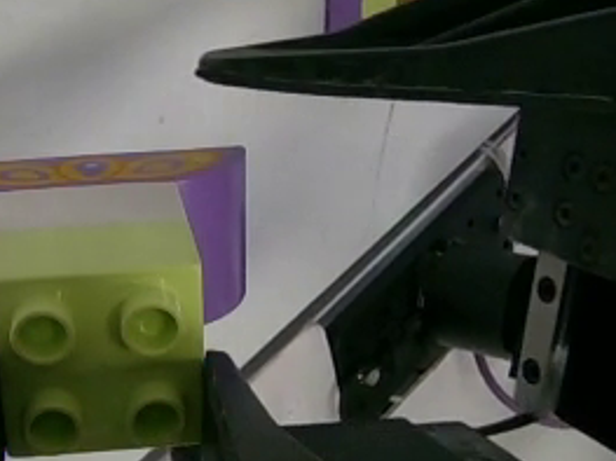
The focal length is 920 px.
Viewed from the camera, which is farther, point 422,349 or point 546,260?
point 422,349

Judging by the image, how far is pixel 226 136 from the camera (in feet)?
1.393

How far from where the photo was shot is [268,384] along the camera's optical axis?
0.466m

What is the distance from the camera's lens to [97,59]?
1.173 ft

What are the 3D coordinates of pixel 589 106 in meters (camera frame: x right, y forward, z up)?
(0.055, 0.194, 0.024)

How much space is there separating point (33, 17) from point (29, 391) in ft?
0.768

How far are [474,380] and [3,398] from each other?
1.899 ft

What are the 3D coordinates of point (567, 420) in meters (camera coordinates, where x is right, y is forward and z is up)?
(0.058, 0.220, -0.043)

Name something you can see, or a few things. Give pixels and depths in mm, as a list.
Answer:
- lime green brick [94, 328]: 130 mm

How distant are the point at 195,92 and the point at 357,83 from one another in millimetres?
249

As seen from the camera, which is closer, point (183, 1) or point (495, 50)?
point (495, 50)

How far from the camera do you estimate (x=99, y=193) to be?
0.158m

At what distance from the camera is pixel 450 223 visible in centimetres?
58.5

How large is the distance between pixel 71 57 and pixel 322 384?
23.9 cm

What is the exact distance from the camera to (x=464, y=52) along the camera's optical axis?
0.526 ft

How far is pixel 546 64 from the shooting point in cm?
15.8

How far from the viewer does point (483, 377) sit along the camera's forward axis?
67.6 centimetres
